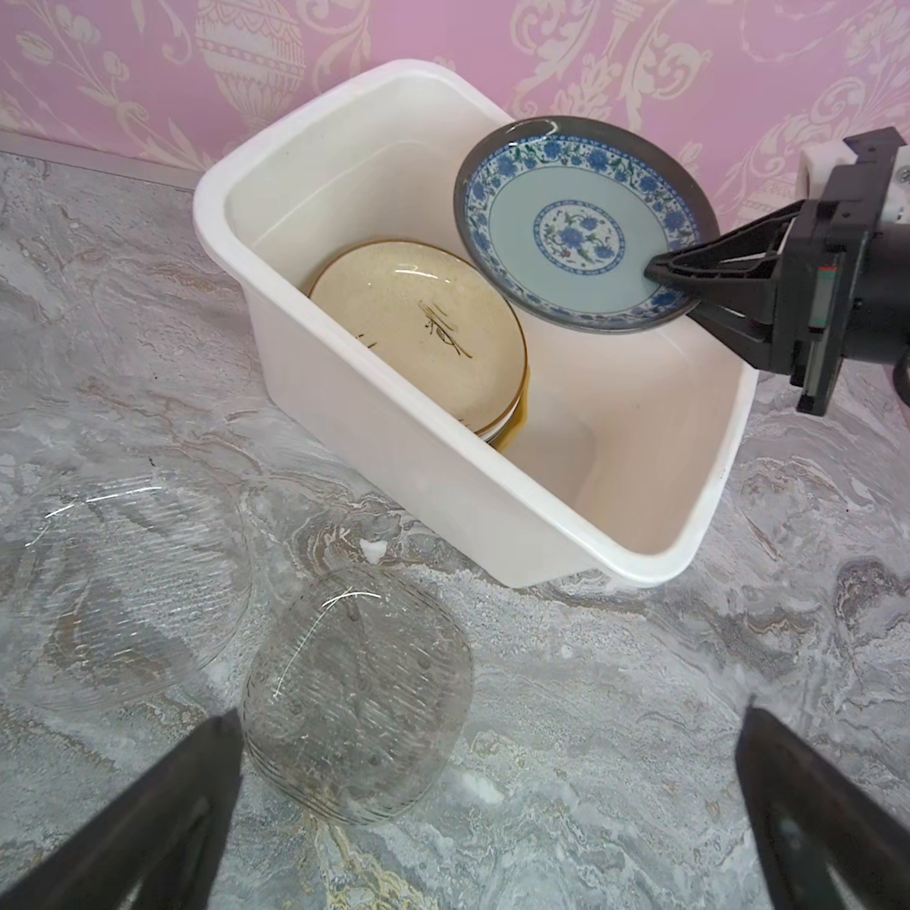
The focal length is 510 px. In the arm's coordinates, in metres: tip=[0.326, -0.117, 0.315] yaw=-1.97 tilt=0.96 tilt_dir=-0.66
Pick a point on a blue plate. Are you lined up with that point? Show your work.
Blue plate: pixel (573, 200)
Spot straight below the gripper: (333, 720)
Gap right in the picture ≈ 0.087 m
Gap up in the picture ≈ 0.258 m
Picture right, in the arm's axes = (cos(yaw), sin(yaw)) = (cos(-1.97), sin(-1.97)) = (-0.389, -0.921)
Picture up, in the arm's axes = (-sin(yaw), cos(yaw)) = (0.921, -0.389)
Move = gap right × picture right + gap up × picture up = 0.087 × (-0.389, -0.921) + 0.258 × (0.921, -0.389) = (0.204, -0.180) m
Target = tip + move = (0.326, -0.117) + (0.204, -0.180) = (0.530, -0.297) m
Distance to move = √(0.204² + (-0.180)²) = 0.272 m
Lined up (within 0.02 m)? 0.272 ≥ 0.02, so no
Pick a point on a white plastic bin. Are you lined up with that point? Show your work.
White plastic bin: pixel (321, 200)
Spot straight below the gripper: (333, 720)
Gap right in the picture ≈ -0.057 m
Gap up in the picture ≈ 0.309 m
Picture right, in the arm's axes = (cos(yaw), sin(yaw)) = (cos(-1.97), sin(-1.97)) = (-0.389, -0.921)
Picture up, in the arm's axes = (-sin(yaw), cos(yaw)) = (0.921, -0.389)
Move = gap right × picture right + gap up × picture up = -0.057 × (-0.389, -0.921) + 0.309 × (0.921, -0.389) = (0.307, -0.068) m
Target = tip + move = (0.326, -0.117) + (0.307, -0.068) = (0.633, -0.185) m
Distance to move = √(0.307² + (-0.068)²) = 0.314 m
Lined up (within 0.02 m)? 0.314 ≥ 0.02, so no
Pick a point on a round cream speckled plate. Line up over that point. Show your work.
Round cream speckled plate: pixel (406, 295)
Spot straight below the gripper: (333, 720)
Gap right in the picture ≈ 0.018 m
Gap up in the picture ≈ 0.304 m
Picture right, in the arm's axes = (cos(yaw), sin(yaw)) = (cos(-1.97), sin(-1.97)) = (-0.389, -0.921)
Picture up, in the arm's axes = (-sin(yaw), cos(yaw)) = (0.921, -0.389)
Move = gap right × picture right + gap up × picture up = 0.018 × (-0.389, -0.921) + 0.304 × (0.921, -0.389) = (0.273, -0.135) m
Target = tip + move = (0.326, -0.117) + (0.273, -0.135) = (0.599, -0.252) m
Distance to move = √(0.273² + (-0.135)²) = 0.305 m
Lined up already (within 0.02 m)? 0.305 ≥ 0.02, so no
